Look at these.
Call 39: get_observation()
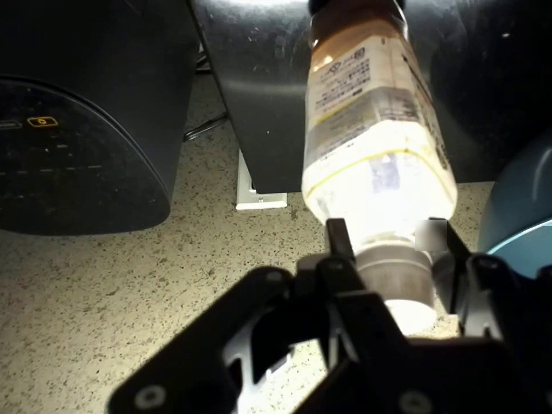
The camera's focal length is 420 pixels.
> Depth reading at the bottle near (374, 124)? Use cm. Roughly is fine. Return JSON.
{"value_cm": 17}
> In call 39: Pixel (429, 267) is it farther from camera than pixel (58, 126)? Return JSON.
{"value": false}
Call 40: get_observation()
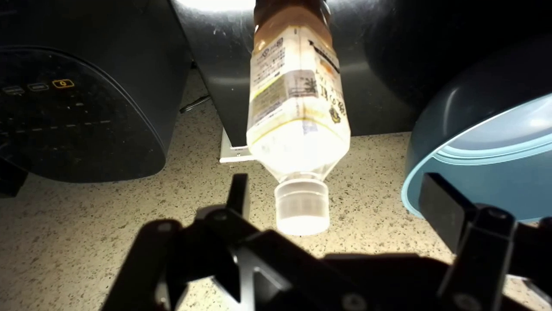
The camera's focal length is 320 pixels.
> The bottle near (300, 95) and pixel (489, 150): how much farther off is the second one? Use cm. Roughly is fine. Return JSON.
{"value_cm": 25}
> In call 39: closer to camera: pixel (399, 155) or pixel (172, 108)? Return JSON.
{"value": "pixel (399, 155)"}
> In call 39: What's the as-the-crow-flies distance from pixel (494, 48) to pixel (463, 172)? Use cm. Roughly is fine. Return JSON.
{"value_cm": 18}
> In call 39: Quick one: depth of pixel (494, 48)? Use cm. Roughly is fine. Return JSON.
{"value_cm": 31}
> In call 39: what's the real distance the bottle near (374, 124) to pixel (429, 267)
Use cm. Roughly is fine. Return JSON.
{"value_cm": 6}
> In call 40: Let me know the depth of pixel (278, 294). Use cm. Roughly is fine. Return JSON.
{"value_cm": 8}
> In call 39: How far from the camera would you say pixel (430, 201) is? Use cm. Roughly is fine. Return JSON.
{"value_cm": 17}
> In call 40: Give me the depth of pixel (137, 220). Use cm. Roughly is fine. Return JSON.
{"value_cm": 52}
